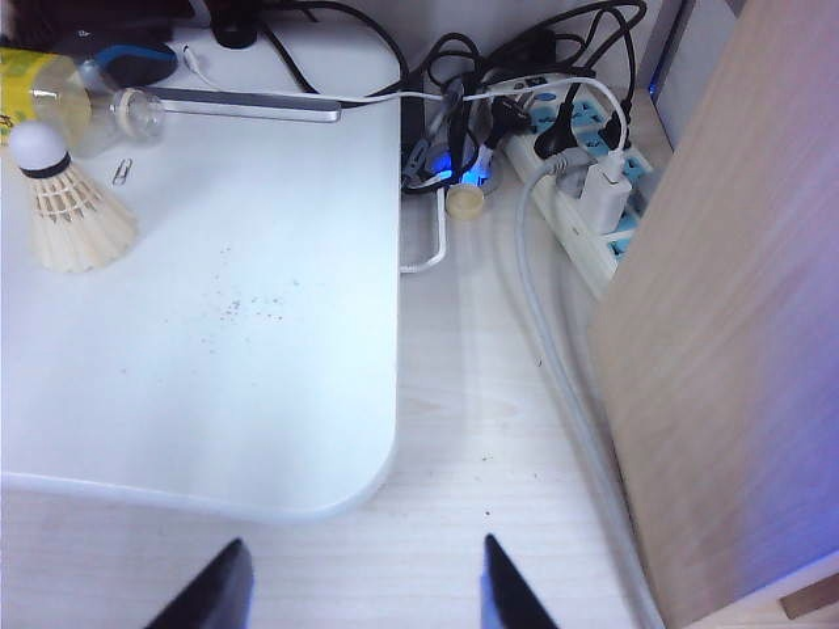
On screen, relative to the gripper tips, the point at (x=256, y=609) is lower.
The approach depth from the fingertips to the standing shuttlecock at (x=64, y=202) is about 0.245 m.
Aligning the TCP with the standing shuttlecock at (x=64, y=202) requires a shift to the left.
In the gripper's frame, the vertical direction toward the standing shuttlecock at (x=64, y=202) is down.
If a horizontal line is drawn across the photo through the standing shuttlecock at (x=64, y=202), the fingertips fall below it.
